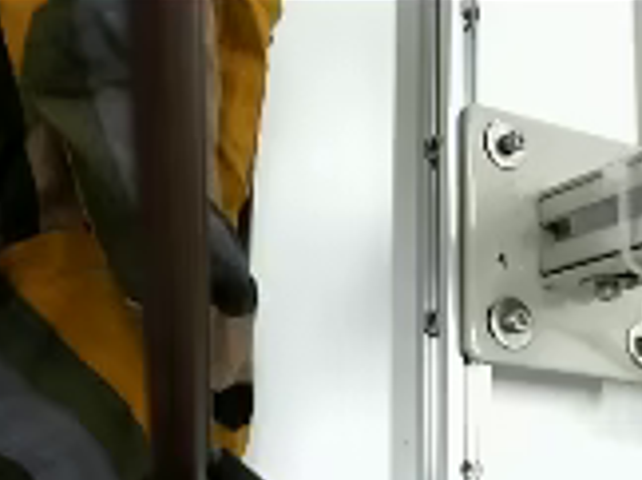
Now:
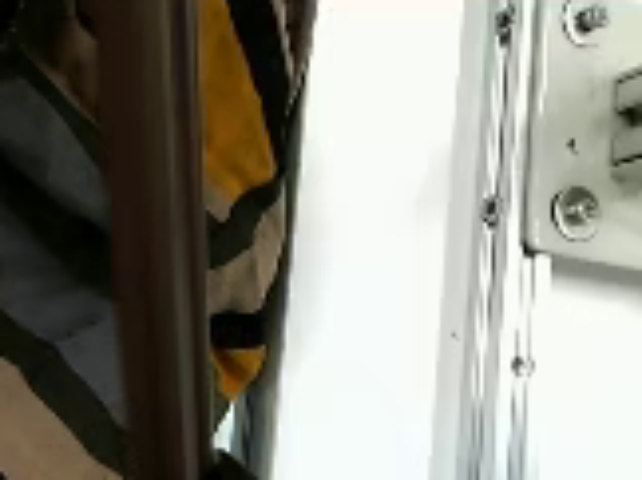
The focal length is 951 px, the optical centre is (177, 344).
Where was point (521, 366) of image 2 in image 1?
[469, 470]
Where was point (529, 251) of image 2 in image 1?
[469, 360]
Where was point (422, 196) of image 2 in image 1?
[366, 311]
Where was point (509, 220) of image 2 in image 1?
[448, 331]
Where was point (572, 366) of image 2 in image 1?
[521, 466]
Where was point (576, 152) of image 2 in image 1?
[507, 266]
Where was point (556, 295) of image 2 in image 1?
[498, 401]
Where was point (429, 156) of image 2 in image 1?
[371, 274]
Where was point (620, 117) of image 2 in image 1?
[545, 231]
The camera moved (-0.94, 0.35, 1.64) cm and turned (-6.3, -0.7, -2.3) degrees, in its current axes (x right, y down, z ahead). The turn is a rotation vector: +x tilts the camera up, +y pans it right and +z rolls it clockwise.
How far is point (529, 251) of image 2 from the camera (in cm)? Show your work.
Same point in image 1: (469, 360)
Lens distortion: small
Without the rotation = (469, 360) rotated by (6.3, 0.7, 2.3) degrees = (484, 267)
Parallax in x = 484 - 529 = -45 px
Pixels from centre = 484 - 177 = 307 px
Depth = (focal length * move right - pixels from centre * move ahead) / parallax = (951 * (-0.94) - 307 * 1.64) / (-45) = (-893.94 - 503.48) / (-45) = -1397.42 / (-45) = 31.1 cm
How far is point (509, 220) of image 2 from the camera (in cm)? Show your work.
Same point in image 1: (448, 331)
Lens distortion: small
Without the rotation = (448, 331) rotated by (6.3, 0.7, 2.3) degrees = (465, 237)
Parallax in x = 465 - 509 = -44 px
Pixels from centre = 465 - 177 = 288 px
Depth = (focal length * move right - pixels from centre * move ahead) / parallax = (951 * (-0.94) - 288 * 1.64) / (-44) = (-893.94 - 472.32) / (-44) = -1366.26 / (-44) = 31.1 cm
